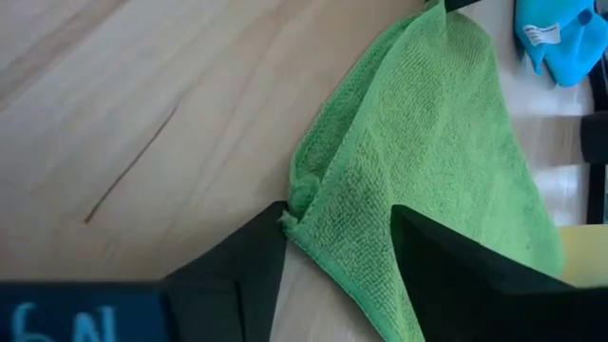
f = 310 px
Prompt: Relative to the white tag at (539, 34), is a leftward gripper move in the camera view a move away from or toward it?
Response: away from

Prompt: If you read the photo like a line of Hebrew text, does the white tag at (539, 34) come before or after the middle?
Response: before

